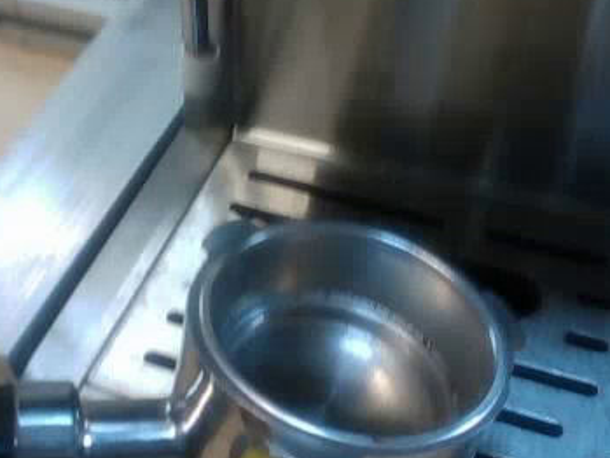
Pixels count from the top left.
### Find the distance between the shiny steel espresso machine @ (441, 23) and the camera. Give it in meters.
Approximately 0.31 m.

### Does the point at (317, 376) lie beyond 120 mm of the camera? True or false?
True.

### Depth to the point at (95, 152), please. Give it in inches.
Approximately 15 in.

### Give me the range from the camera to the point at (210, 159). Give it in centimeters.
Approximately 36 cm.

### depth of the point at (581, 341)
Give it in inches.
Approximately 12 in.

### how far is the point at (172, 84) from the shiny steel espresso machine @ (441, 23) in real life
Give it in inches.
Approximately 5 in.

